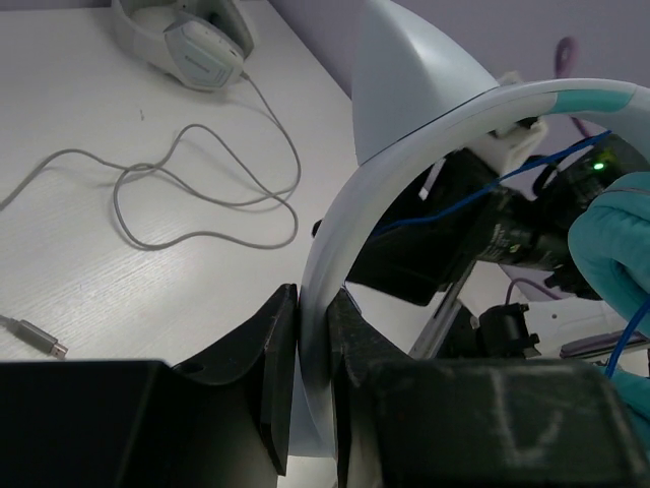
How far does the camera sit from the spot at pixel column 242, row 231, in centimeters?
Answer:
54.5
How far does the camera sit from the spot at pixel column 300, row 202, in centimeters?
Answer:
63.2
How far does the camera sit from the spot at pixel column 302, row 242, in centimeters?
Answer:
59.7
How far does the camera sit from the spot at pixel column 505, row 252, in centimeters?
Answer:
30.3
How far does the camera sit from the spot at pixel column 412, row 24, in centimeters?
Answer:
11.3
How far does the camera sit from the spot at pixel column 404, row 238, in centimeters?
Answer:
26.7
